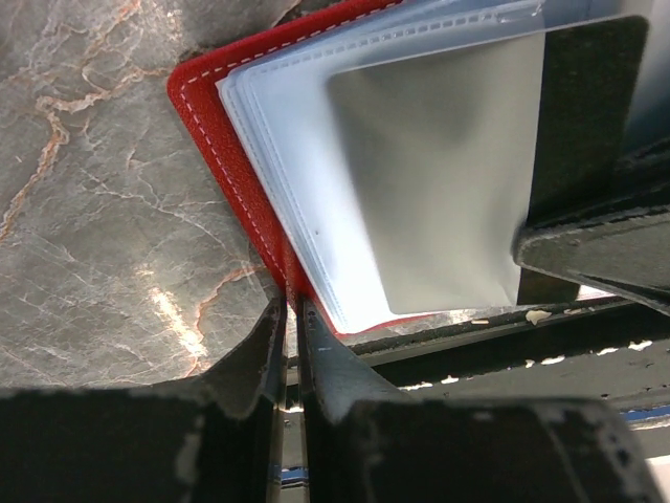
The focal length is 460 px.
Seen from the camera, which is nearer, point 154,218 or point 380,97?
point 380,97

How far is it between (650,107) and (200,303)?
0.432 ft

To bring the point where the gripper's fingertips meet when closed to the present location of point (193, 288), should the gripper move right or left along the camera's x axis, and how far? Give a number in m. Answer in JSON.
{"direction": "left", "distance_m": 0.031}

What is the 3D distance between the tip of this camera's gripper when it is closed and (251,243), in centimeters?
2.9

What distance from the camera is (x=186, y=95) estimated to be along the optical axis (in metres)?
0.097

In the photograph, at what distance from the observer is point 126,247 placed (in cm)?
12.7

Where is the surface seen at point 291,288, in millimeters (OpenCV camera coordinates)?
(-14, 11, 139)

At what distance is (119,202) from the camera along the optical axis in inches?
4.60

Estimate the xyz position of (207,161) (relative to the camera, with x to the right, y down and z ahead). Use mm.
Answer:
(-31, -22, 109)

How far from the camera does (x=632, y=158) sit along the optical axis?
10.8 centimetres

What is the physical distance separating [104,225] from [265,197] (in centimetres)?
4.8

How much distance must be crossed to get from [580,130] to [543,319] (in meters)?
0.109

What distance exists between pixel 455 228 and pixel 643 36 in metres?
0.053

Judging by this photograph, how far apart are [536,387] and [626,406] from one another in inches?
2.13

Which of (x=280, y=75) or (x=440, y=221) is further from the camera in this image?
(x=440, y=221)

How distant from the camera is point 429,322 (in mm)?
177

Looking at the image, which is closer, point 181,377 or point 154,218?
point 154,218

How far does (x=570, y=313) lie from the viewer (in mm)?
190

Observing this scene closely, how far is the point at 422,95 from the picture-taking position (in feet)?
0.314

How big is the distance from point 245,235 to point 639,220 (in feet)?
0.303

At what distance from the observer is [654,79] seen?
0.343 ft

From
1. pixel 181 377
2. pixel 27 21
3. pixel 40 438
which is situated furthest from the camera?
pixel 181 377

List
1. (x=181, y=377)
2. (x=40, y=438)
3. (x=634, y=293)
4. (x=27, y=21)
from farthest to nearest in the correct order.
1. (x=181, y=377)
2. (x=634, y=293)
3. (x=27, y=21)
4. (x=40, y=438)

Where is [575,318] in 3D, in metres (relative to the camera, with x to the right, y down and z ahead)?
(0.096, 0.027, 0.190)

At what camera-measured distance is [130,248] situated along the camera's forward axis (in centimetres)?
12.8

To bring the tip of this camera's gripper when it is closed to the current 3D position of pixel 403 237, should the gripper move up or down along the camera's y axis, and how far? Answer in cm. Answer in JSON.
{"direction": "up", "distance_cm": 2.3}

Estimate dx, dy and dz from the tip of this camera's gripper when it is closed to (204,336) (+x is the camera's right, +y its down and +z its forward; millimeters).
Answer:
(-32, 11, 10)
